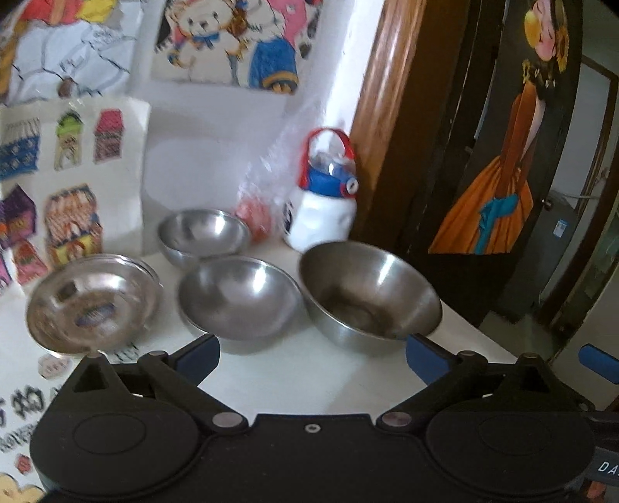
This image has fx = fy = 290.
Give the 3D distance separating the shallow steel plate at pixel (x=93, y=301) and the largest bowl at pixel (x=367, y=290).
(1) 571mm (2) 343mm (3) 206mm

2

What distance is the smaller steel bowl at pixel (x=203, y=235) from the camera at?
(1) 390mm (2) 47mm (3) 95mm (4) 193mm

1

Camera distance of the shallow steel plate at pixel (x=93, y=301)?
(1) 156mm (2) 428mm (3) 94mm (4) 258mm

4

what's the gap in depth from the round steel bowl at pixel (x=240, y=298) to the largest bowl at pixel (x=367, y=290)
(1) 110mm (2) 69mm

2

Does the white bottle at pixel (x=321, y=201) appear closer to the camera than the orange dress at pixel (x=495, y=193) in this picture?
(1) No (2) Yes

2

Estimate depth: the white table at pixel (x=309, y=379).
(1) 170mm (2) 271mm

2

The spot at (x=502, y=132) or the spot at (x=305, y=150): which one is nearer the camera?
(1) the spot at (x=305, y=150) (2) the spot at (x=502, y=132)

1

